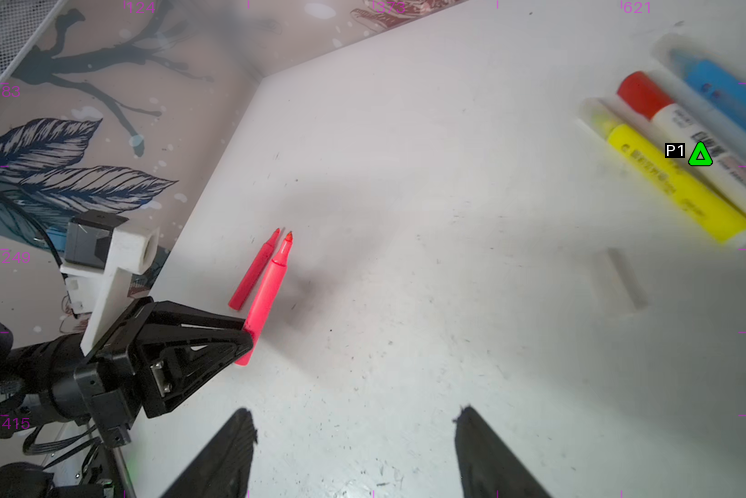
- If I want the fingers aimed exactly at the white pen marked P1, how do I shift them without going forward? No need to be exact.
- I'd say 8 inches right and 2 inches up.
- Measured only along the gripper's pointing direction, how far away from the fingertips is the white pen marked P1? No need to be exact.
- Something like 5 inches.
